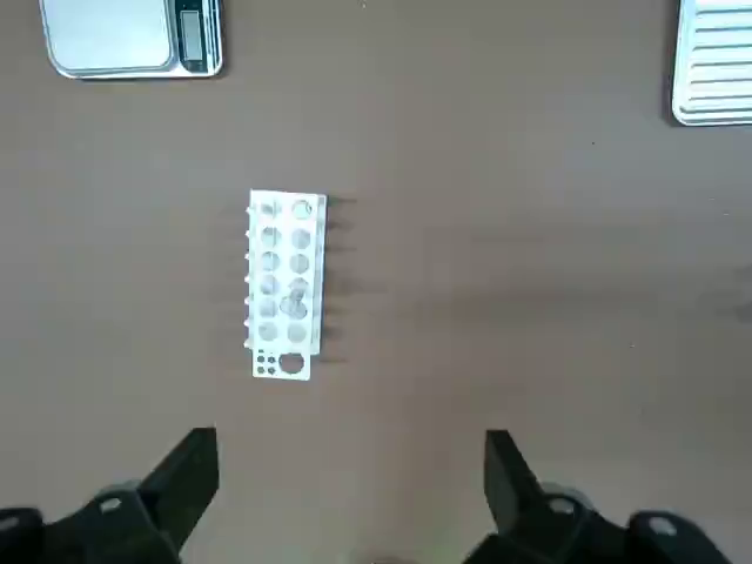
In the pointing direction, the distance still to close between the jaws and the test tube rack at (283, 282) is 38.2 centimetres.
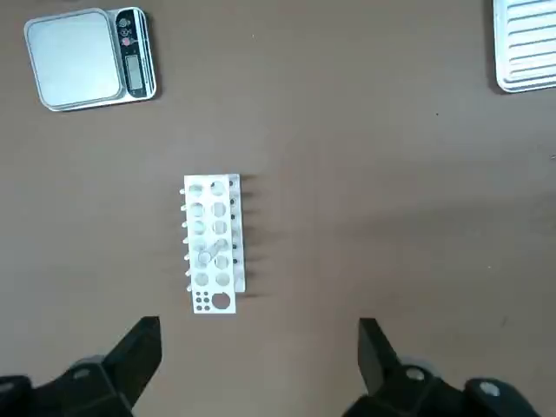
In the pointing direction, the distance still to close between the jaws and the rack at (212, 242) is 37.3 centimetres.
